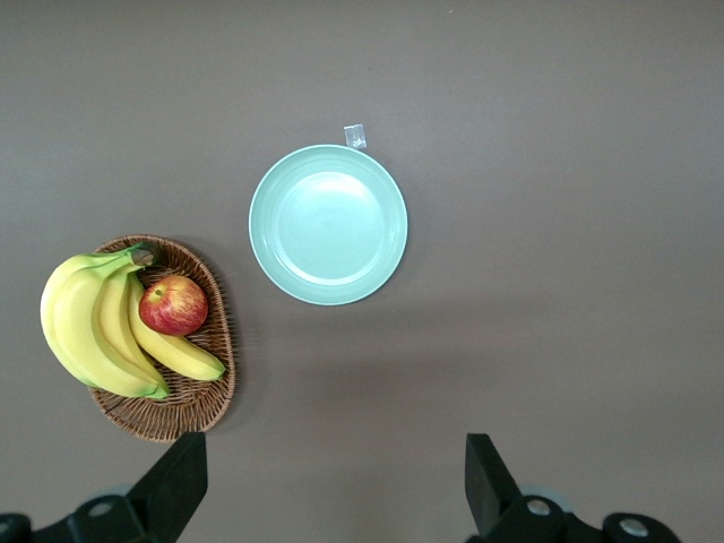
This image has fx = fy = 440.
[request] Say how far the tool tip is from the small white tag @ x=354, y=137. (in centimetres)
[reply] ~44.5 cm
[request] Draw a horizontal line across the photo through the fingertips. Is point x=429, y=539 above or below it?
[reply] below
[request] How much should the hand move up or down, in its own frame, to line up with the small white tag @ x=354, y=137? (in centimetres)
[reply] 20.0 cm up
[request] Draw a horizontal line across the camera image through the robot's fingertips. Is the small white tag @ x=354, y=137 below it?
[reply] no
